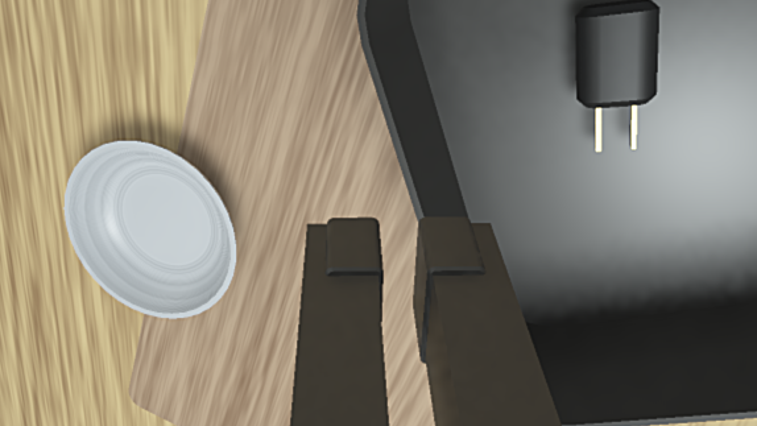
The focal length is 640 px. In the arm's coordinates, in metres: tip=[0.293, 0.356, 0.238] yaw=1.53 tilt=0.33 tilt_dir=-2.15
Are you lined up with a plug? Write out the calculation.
Plug: pixel (617, 57)
Going straight down, the gripper lands at: (478, 91)
Gap right in the image ≈ 0.050 m
Gap up in the image ≈ 0.019 m
Image right, in the arm's axes = (cos(yaw), sin(yaw)) = (cos(1.53), sin(1.53)) = (0.041, 0.999)
Image up, in the arm's axes = (-sin(yaw), cos(yaw)) = (-0.999, 0.041)
Move = gap right × image right + gap up × image up = 0.050 × (0.041, 0.999) + 0.019 × (-0.999, 0.041) = (-0.017, 0.051) m
Goal = tip + move = (0.293, 0.356) + (-0.017, 0.051) = (0.276, 0.407) m
Distance to move = √((-0.017)² + 0.051²) = 0.054 m
Lined up (within 0.02 m)? 0.054 ≥ 0.02, so no
